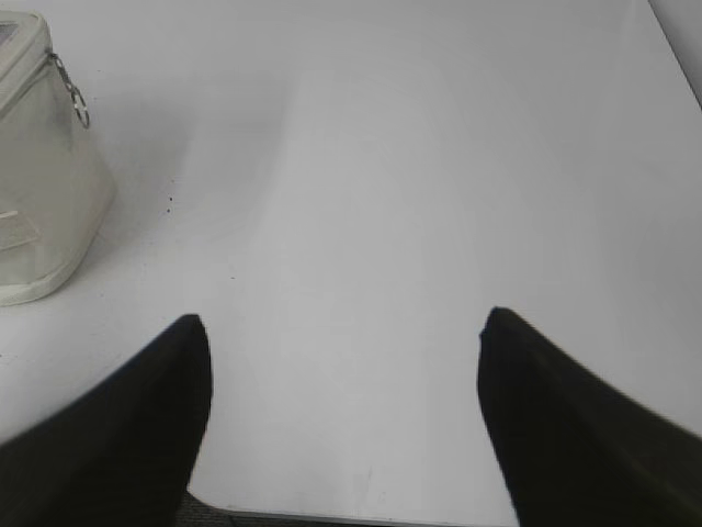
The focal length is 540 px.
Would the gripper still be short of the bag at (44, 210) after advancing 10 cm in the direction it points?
Yes.
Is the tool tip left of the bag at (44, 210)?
No.
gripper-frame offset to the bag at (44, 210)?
Left by 18.7 cm, down by 4.9 cm and forward by 22.5 cm.
